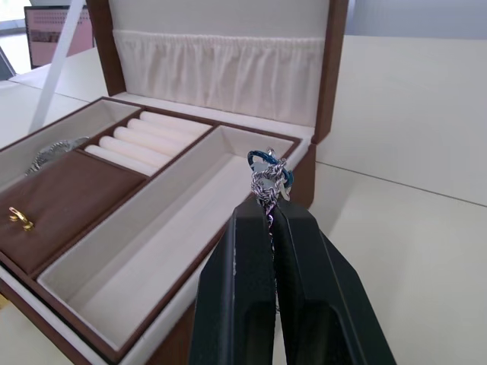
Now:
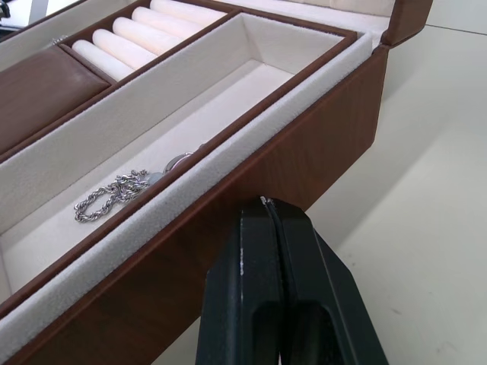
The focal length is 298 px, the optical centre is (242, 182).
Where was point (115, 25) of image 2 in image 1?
[117, 133]
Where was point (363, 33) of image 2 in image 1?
[302, 139]
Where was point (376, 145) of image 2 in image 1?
[316, 201]
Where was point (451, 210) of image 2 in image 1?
[367, 232]
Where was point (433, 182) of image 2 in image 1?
[353, 218]
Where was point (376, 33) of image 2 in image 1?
[308, 137]
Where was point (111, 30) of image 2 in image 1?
[115, 137]
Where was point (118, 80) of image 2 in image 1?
[149, 174]
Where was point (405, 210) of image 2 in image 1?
[343, 236]
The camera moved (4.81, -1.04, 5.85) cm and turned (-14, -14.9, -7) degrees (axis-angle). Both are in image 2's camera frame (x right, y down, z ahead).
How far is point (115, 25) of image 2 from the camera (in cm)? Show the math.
In image 1: (117, 133)
Lens distortion: small
Corrected for the turn = (117, 133) rotated by (14, 14.9, 7) degrees = (206, 49)
Parallax in x = 206 − 115 = 91 px
Pixels from centre = 206 − 242 = -36 px
Depth = (focal length × move right − pixels from centre × move ahead) / parallax = (298 × 4.81 − (-36) × 5.85) / 91 = (1433.38 − (-210.6)) / 91 = 1643.98 / 91 = 18.1 cm
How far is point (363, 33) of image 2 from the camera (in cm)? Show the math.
In image 1: (302, 139)
Lens distortion: small
Corrected for the turn = (302, 139) rotated by (14, 14.9, 7) degrees = (408, 66)
Parallax in x = 408 − 363 = 45 px
Pixels from centre = 408 − 242 = 166 px
Depth = (focal length × move right − pixels from centre × move ahead) / parallax = (298 × 4.81 − 166 × 5.85) / 45 = (1433.38 − 971.1) / 45 = 462.28 / 45 = 10.3 cm
